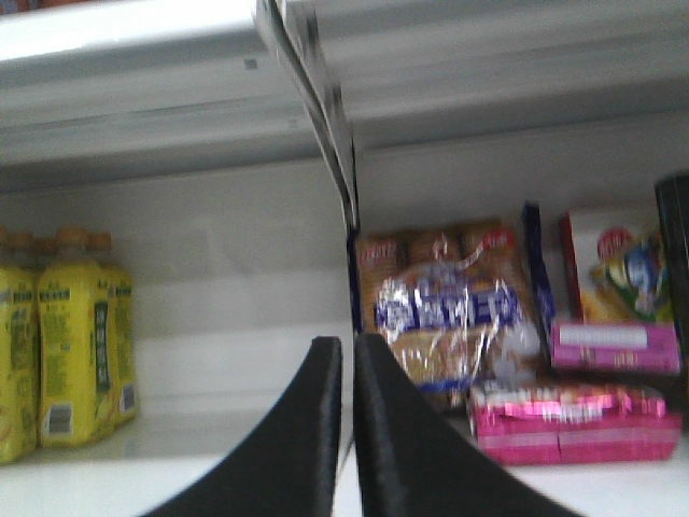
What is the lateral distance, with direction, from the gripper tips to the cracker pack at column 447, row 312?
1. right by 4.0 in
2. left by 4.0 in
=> 1. right by 4.0 in
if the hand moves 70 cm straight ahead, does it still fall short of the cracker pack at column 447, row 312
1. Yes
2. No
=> 2. No
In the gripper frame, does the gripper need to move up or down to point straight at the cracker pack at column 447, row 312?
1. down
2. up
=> 1. down
